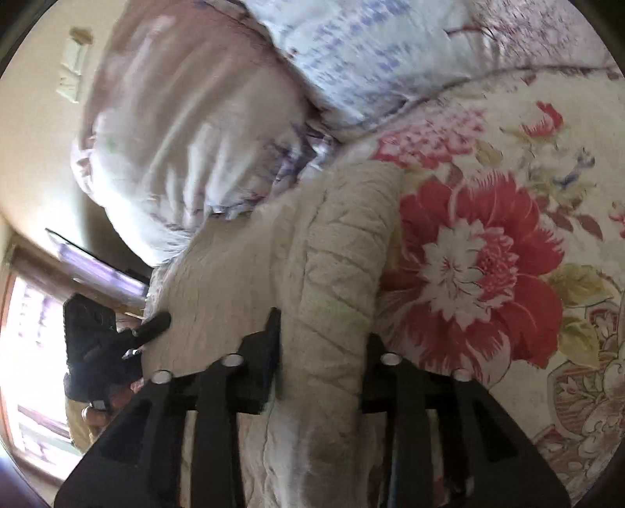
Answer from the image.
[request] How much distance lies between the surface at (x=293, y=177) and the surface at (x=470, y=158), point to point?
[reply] ~17.4 cm
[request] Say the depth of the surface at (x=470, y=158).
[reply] About 12.3 cm from the camera.
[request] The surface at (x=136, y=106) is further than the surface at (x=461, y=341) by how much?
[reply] 8.4 cm.
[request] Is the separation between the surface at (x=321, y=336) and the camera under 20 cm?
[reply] yes
